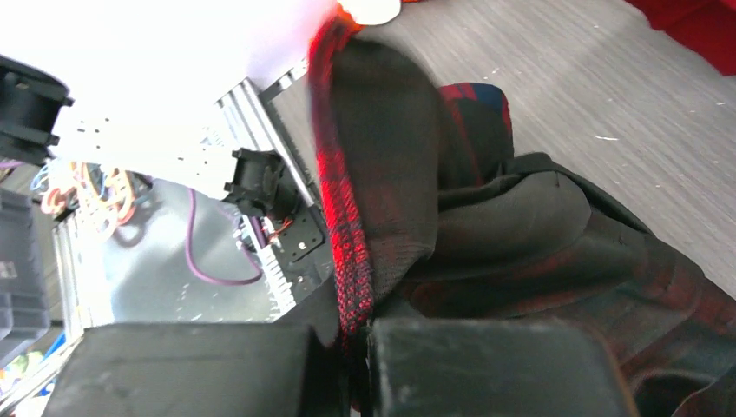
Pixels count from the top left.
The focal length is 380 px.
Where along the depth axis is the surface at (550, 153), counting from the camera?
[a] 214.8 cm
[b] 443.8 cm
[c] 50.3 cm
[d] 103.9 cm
c

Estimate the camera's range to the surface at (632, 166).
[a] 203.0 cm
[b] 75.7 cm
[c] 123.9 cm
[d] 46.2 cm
d

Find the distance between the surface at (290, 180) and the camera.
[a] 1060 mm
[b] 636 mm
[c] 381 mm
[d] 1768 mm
b

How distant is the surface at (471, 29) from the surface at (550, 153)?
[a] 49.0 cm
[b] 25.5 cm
b

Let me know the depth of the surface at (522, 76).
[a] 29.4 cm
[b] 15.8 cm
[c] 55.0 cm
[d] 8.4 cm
c

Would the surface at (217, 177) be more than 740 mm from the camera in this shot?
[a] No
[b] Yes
a

